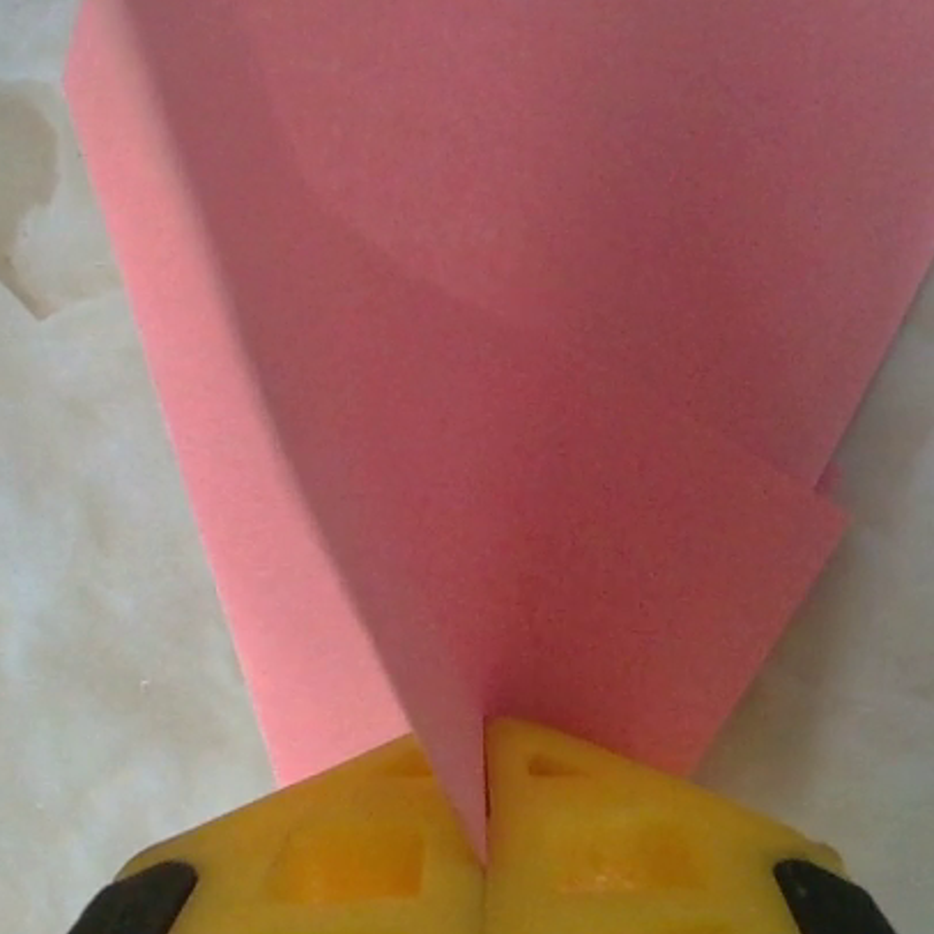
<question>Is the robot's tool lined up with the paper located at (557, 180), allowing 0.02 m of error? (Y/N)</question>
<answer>N</answer>
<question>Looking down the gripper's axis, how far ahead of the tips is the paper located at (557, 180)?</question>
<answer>1.8 cm</answer>
